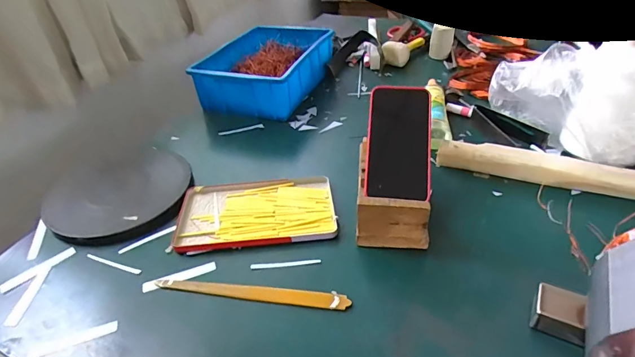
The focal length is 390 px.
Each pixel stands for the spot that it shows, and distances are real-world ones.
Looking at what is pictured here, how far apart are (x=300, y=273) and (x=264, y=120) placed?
13.93 inches

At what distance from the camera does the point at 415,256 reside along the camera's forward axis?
44.8cm

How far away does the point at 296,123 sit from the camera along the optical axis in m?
0.70

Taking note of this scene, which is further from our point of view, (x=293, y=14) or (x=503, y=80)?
(x=293, y=14)

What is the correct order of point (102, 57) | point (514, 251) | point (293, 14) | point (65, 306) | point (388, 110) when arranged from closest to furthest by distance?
point (65, 306)
point (514, 251)
point (388, 110)
point (102, 57)
point (293, 14)

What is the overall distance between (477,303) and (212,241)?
1.007 feet

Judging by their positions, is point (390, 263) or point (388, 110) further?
point (388, 110)

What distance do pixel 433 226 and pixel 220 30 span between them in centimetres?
101.1

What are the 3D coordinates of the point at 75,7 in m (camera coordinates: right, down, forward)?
(-0.498, -0.353, 0.800)

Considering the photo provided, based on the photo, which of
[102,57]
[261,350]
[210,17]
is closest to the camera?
[261,350]

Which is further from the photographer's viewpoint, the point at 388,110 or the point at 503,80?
the point at 503,80

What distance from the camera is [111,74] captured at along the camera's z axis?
942 millimetres

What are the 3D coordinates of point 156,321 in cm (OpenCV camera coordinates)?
(-16.4, 14.5, 39.4)

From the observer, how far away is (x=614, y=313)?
9.04 inches

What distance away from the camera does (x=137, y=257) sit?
0.46 meters

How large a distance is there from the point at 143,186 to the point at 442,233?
431 mm

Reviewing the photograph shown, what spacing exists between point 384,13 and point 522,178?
1.43 m

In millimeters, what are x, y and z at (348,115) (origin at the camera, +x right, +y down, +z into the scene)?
(57, -115, 705)

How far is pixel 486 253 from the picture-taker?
45.0 centimetres

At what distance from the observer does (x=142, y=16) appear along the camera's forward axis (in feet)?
3.39

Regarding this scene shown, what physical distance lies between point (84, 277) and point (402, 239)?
35.9cm

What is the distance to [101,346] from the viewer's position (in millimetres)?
374

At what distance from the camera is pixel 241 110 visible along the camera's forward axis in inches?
27.46
